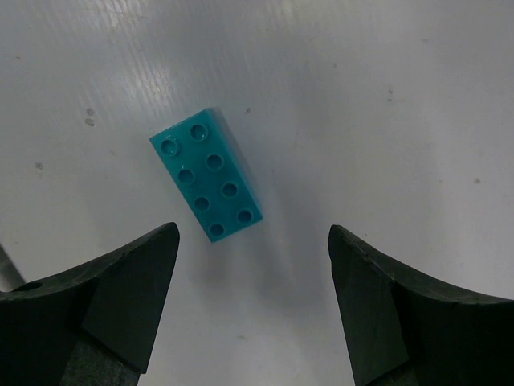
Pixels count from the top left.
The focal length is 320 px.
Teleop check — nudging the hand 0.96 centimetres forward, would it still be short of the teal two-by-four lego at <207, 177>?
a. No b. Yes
b
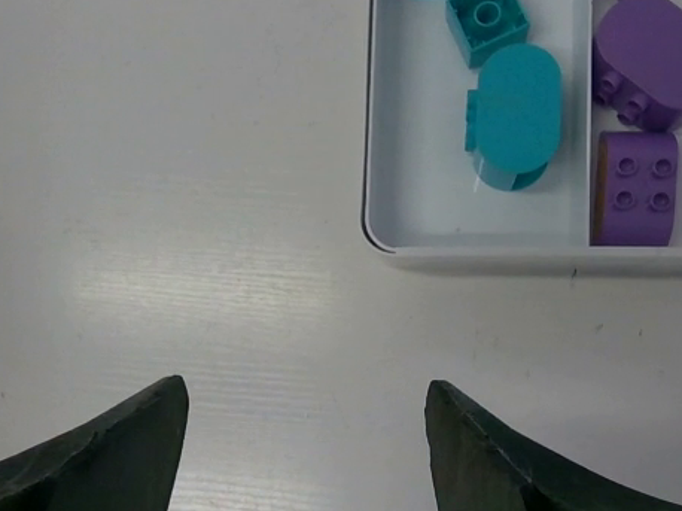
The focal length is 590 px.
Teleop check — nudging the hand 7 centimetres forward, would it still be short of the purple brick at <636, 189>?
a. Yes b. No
a
